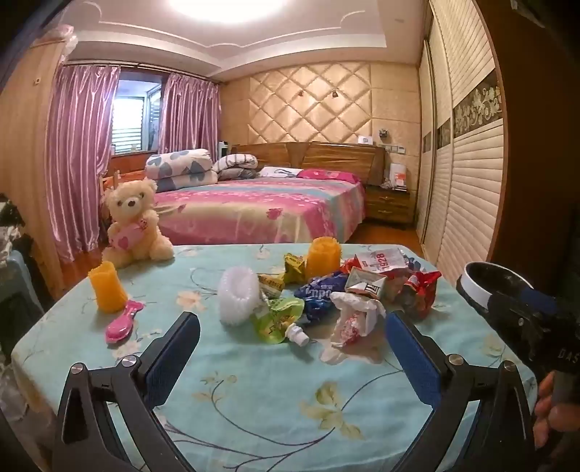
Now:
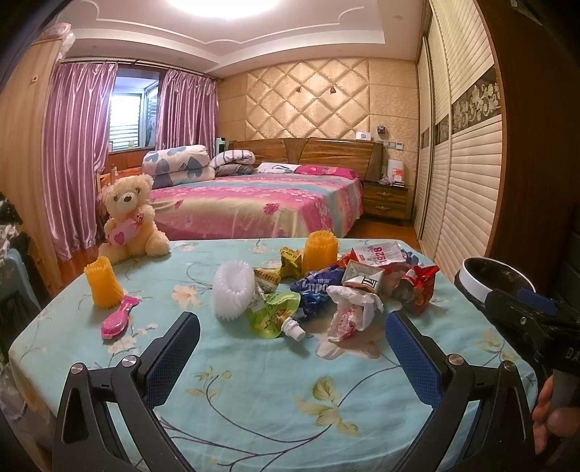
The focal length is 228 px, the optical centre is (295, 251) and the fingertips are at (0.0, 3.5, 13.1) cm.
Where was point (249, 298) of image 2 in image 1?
[253, 304]
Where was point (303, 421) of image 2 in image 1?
[307, 425]
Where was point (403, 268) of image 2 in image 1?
[406, 273]
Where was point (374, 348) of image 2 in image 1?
[377, 354]
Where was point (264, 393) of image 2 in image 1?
[268, 398]
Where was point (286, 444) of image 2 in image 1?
[290, 447]
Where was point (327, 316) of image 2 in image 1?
[330, 322]
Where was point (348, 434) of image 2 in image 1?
[351, 436]
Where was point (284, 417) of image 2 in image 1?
[288, 421]
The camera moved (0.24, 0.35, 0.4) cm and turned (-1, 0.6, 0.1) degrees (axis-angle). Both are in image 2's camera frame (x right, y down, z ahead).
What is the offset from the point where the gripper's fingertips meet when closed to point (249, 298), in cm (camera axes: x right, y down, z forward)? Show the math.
Match in image 1: (253, 304)
Lens distortion: small
Without the rotation = (253, 304) rotated by (1, -0.6, -0.1) degrees = (251, 300)
Shift in x = 251 - 249 = 2 px, too small to triangulate
Estimated depth ≈ 29.3 cm
Right of the camera ≈ -6.1 cm
Down from the camera ≈ 6.3 cm
From the fingertips = (right, down, depth) - fingertips = (-6.1, 6.3, 29.3) - (0.0, 3.5, 13.1) = (-6.1, 2.8, 16.2) cm
Between the fingers? no
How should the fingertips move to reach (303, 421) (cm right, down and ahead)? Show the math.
Match in image 1: (307, 425)
Lens distortion: too large to triangulate
Estimated depth ≈ 16.0 cm
Right of the camera ≈ 0.7 cm
Down from the camera ≈ 15.1 cm
From the fingertips = (right, down, depth) - fingertips = (0.7, 15.1, 16.0) - (0.0, 3.5, 13.1) = (0.7, 11.6, 2.9) cm
Between the fingers? no
